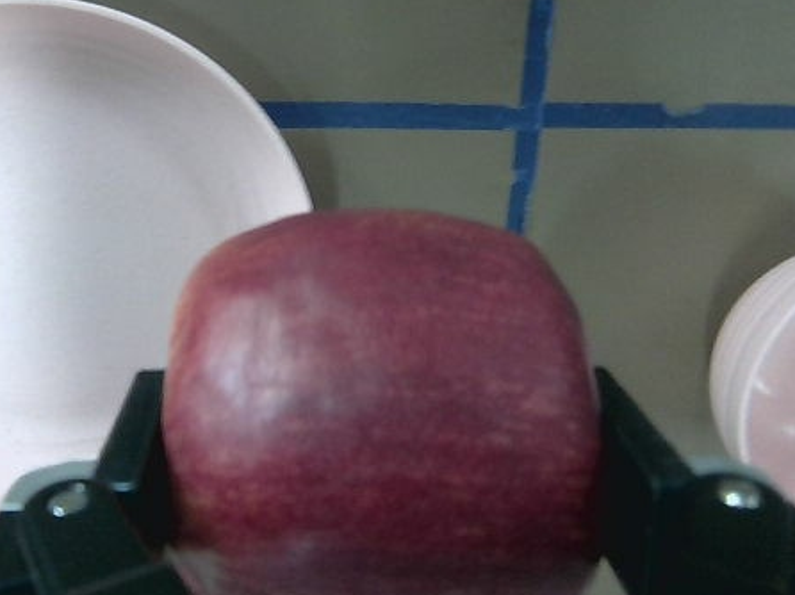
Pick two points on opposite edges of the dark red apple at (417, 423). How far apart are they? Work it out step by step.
True span ≈ 6.6 cm
Edges: (164, 423), (598, 423)
Span in the image = 598 − 164 = 434 px
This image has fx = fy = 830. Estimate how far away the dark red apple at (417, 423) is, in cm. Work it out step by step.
Depth = focal length × true span ÷ span in the image = 830 × 6.6 ÷ 434 = 12.6 cm
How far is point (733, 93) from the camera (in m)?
0.329
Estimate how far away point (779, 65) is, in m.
0.328
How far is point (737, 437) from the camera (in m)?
0.309
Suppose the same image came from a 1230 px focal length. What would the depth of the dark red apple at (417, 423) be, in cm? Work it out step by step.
Depth = focal length × true span ÷ span in the image = 1230 × 6.6 ÷ 434 = 18.7 cm
